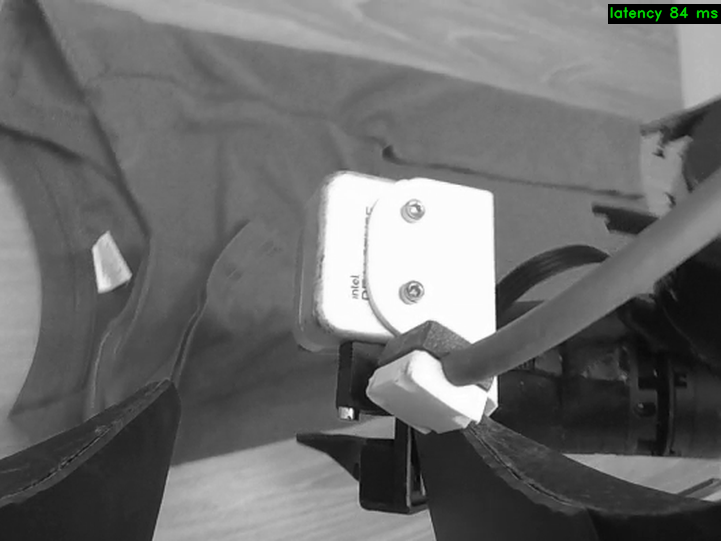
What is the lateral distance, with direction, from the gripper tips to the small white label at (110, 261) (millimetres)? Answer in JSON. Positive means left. {"left_mm": 104}
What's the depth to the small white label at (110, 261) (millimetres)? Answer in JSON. {"value_mm": 287}
